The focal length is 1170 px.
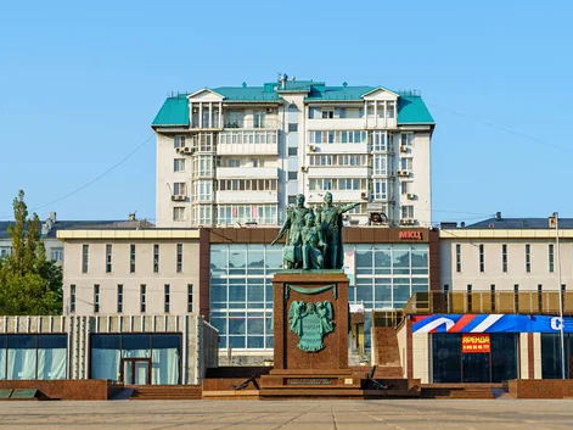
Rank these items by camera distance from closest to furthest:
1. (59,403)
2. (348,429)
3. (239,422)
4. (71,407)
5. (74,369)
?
(348,429), (239,422), (71,407), (59,403), (74,369)

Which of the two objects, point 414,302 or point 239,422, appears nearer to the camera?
point 239,422

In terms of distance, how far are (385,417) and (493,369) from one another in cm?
4787

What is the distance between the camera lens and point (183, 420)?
58.7 ft

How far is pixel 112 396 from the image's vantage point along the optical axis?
46.1 meters

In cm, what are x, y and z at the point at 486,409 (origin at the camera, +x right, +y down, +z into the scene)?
(424, 414, 2477)

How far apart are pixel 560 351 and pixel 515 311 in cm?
334

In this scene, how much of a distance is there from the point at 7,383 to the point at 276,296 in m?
11.3

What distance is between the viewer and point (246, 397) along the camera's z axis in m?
41.1

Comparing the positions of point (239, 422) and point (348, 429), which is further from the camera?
point (239, 422)

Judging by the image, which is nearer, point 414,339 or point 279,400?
point 279,400

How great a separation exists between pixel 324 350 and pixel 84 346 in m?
27.1

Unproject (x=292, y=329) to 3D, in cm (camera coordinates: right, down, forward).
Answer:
(21, 399, 4080)

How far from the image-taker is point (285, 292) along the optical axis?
41.3m

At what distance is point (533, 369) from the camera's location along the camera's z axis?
64.5m

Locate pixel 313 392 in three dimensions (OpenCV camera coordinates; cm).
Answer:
(91, 605, 3986)

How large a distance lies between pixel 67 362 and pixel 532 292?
2615cm

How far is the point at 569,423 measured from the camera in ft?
51.4

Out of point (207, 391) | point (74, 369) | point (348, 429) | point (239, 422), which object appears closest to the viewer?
point (348, 429)

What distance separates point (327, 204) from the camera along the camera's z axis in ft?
146

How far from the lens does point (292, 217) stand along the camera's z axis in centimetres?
4385

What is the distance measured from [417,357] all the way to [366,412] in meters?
43.3

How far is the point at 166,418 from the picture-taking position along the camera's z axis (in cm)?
1927
